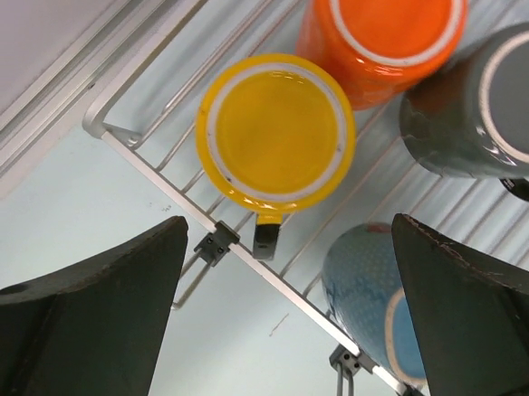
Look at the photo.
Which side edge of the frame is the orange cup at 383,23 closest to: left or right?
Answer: right
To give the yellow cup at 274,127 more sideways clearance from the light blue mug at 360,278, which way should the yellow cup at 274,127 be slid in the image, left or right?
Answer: left
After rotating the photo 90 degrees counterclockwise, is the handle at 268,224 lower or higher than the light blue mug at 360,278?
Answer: lower
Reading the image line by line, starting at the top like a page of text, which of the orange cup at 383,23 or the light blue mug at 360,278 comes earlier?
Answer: the orange cup
